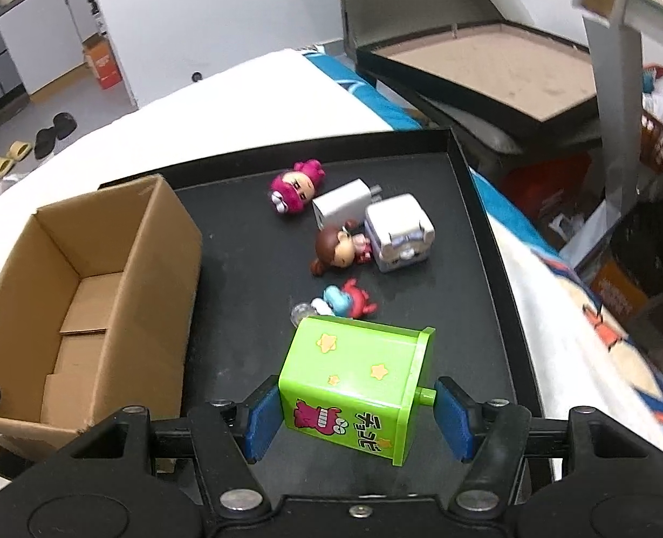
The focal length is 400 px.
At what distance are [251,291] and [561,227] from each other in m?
0.596

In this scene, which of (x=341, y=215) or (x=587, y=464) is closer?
(x=587, y=464)

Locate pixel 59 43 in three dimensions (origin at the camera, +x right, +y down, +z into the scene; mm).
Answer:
(-1789, -1470, 1848)

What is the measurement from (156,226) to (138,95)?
1.486 metres

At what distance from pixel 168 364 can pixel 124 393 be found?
54mm

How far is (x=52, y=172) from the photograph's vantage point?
20.70 inches

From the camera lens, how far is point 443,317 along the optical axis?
0.298 meters

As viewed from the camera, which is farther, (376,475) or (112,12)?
(112,12)

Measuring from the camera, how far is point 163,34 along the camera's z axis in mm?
1256

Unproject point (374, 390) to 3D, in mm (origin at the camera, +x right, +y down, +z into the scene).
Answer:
(13, 37, 120)

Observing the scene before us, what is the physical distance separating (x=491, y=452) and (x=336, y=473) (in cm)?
20.0

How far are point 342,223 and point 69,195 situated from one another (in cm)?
40.9

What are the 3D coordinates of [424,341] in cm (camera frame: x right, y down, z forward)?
(3.0, 2.3, 12.6)

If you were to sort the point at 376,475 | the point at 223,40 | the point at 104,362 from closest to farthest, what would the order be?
1. the point at 104,362
2. the point at 376,475
3. the point at 223,40

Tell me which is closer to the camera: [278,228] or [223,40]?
[278,228]

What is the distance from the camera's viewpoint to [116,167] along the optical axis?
493mm

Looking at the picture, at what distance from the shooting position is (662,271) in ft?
1.664

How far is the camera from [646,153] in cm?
40.0

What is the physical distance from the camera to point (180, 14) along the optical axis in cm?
122.8

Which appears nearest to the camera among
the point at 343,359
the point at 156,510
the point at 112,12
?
the point at 156,510

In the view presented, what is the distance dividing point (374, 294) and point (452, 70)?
461mm

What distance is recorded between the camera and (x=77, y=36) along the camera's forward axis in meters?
1.890

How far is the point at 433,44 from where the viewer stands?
663 mm
